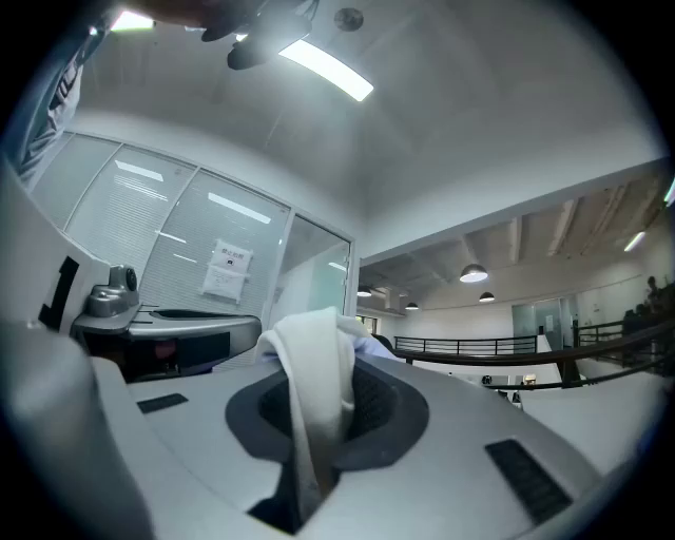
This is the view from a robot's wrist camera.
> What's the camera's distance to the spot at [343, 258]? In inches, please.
Around 81.6 inches.
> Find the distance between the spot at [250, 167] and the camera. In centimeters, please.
Close to 144.0 centimeters.
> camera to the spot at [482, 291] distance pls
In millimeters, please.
It's about 3933 millimeters away.
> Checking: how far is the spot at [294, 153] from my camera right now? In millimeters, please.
I'd say 1815 millimeters.
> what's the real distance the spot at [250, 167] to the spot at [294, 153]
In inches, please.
I'd say 26.9 inches.
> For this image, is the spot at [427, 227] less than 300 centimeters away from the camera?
yes
